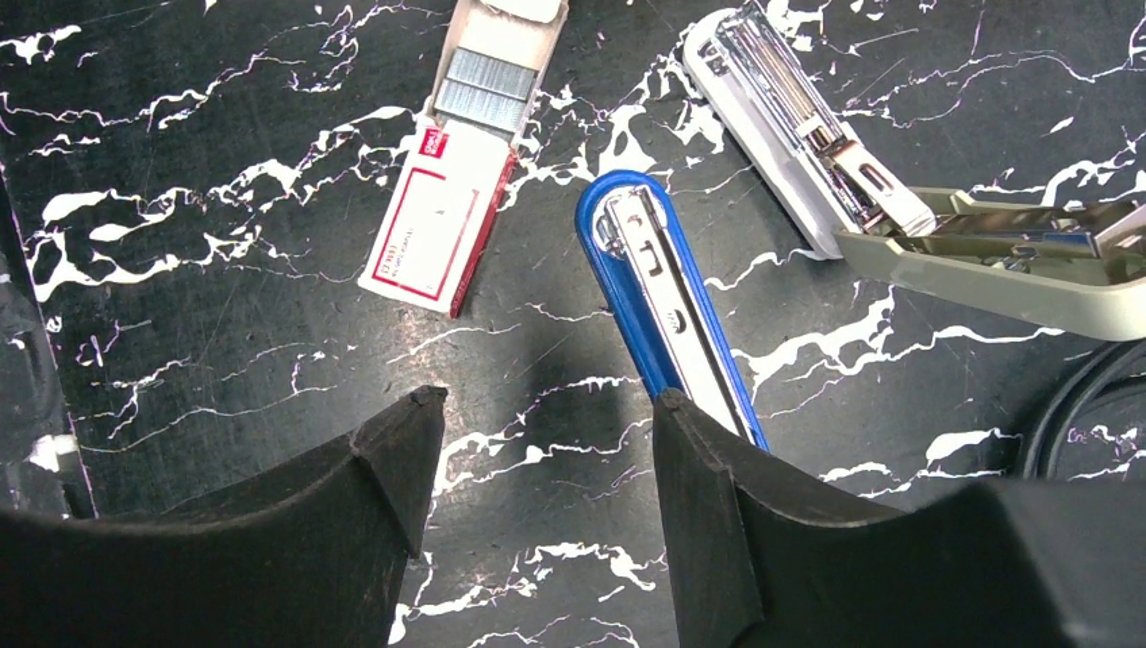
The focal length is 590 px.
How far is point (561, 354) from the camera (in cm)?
23.1
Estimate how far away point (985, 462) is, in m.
0.23
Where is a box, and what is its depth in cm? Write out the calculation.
Position in the image: (503, 33)
Edge pixels: (418, 128), (515, 162)
Apparent span = sqrt((515 - 418)**2 + (162 - 128)**2) = 103 px
Actual span ~ 3.6 cm
Distance = focal length * actual span / apparent span = 590 * 3.6 / 103 = 20.6 cm
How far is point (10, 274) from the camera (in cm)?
23.2
